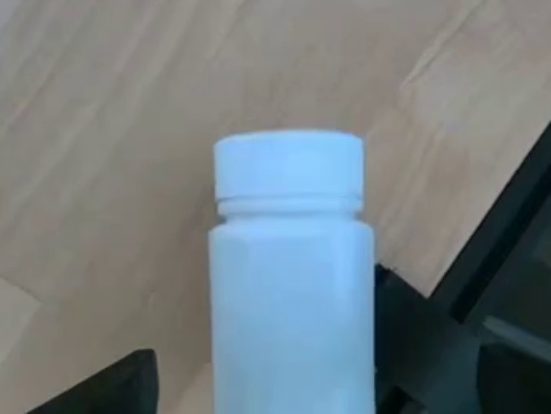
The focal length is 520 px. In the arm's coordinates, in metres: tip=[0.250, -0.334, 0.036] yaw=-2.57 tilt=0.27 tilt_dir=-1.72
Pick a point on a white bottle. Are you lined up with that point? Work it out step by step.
White bottle: pixel (292, 258)
Spot straight below the gripper: (311, 359)
Gap right in the picture ≈ -0.004 m
Gap up in the picture ≈ 0.022 m
Picture right, in the arm's axes = (cos(yaw), sin(yaw)) = (cos(-2.57), sin(-2.57)) = (-0.841, -0.541)
Picture up, in the arm's axes = (-sin(yaw), cos(yaw)) = (0.541, -0.841)
Move = gap right × picture right + gap up × picture up = -0.004 × (-0.841, -0.541) + 0.022 × (0.541, -0.841) = (0.015, -0.016) m
Target = tip + move = (0.250, -0.334) + (0.015, -0.016) = (0.265, -0.350) m
Length of the move = √(0.015² + (-0.016)²) = 0.022 m
Lined up (within 0.02 m)? 0.022 ≥ 0.02, so no
